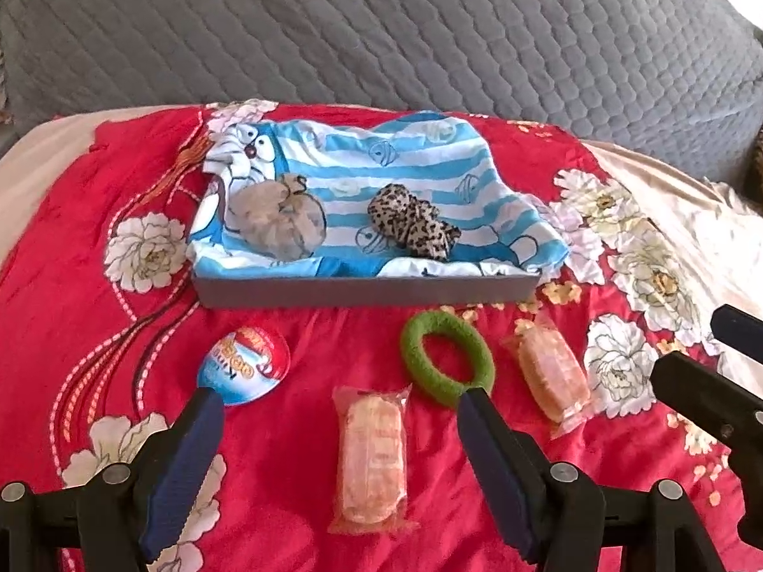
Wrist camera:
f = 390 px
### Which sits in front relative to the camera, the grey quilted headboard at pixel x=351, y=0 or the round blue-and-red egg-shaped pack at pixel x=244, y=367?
the round blue-and-red egg-shaped pack

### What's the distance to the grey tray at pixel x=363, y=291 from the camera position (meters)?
0.317 meters

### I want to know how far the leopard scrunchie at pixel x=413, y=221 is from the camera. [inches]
13.6 inches

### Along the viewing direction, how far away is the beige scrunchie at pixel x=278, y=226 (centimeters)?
34.9 centimeters

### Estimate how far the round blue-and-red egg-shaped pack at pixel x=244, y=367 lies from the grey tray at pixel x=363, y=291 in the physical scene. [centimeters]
11.6 centimeters

